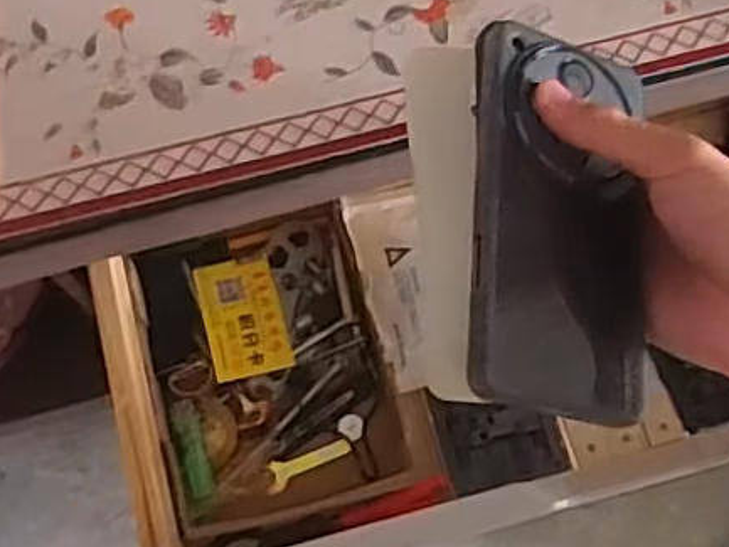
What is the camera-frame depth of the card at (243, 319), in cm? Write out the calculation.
Edge pixels: (228, 260), (258, 377)
True size across the view ≈ 8.5 cm
Size in pixels = √((258 − 228)² + (377 − 260)²) = 121 px
Focal length ≈ 950 px
Depth = focal length × true size / size in pixels = 950 × 8.5 / 121 = 66.7 cm
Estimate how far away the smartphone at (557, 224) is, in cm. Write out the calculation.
Edge pixels: (560, 38), (552, 415)
True size across the view ≈ 15.5 cm
Size in pixels = √((560 − 552)² + (415 − 38)²) = 377 px
Depth = focal length × true size / size in pixels = 950 × 15.5 / 377 = 39.1 cm
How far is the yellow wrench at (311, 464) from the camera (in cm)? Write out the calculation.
Edge pixels: (268, 491), (351, 445)
True size across the view ≈ 6.5 cm
Size in pixels = √((351 − 268)² + (491 − 445)²) = 95 px
Depth = focal length × true size / size in pixels = 950 × 6.5 / 95 = 65.0 cm
